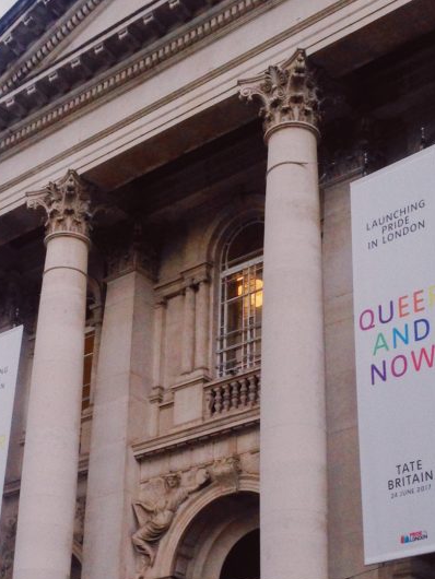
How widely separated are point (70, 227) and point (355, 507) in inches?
292

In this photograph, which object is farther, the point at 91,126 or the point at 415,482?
the point at 91,126

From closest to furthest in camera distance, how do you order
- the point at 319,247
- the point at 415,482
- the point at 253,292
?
1. the point at 415,482
2. the point at 319,247
3. the point at 253,292

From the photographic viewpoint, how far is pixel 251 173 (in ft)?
68.7

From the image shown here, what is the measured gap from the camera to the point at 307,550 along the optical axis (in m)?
14.2

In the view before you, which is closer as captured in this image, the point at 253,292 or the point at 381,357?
the point at 381,357

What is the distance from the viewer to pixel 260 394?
17175mm

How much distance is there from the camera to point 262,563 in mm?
14500

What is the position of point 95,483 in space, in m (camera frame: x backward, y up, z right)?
(-20.01, -3.42, -2.15)

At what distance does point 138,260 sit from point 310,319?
6.59 metres

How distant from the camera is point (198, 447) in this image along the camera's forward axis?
19202 mm

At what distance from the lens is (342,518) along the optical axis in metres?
16.3

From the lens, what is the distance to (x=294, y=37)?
1797 centimetres

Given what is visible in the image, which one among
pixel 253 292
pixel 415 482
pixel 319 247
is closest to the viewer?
pixel 415 482

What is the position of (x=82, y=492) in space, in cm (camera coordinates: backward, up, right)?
(-2075, -371, -247)

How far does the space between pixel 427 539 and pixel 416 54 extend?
9054mm

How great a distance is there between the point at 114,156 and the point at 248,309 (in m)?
3.53

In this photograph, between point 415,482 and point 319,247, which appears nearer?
point 415,482

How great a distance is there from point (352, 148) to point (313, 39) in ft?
7.23

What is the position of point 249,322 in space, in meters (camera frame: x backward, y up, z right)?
(-20.06, -0.59, 0.56)

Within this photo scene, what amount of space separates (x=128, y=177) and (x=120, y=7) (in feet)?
11.4

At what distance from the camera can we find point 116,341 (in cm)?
2111

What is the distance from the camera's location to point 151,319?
21.5 meters
